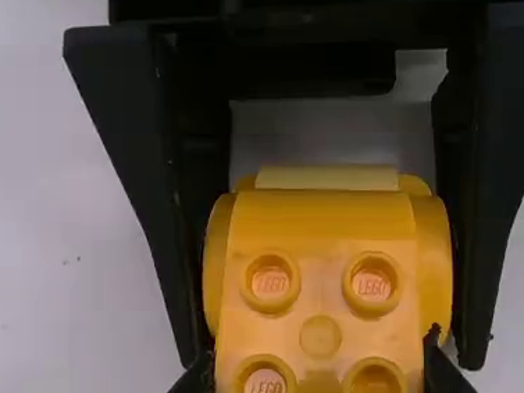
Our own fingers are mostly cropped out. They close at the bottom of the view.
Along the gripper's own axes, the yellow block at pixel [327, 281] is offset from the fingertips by 0 centimetres to the right, 2 centimetres up and 0 centimetres forward.
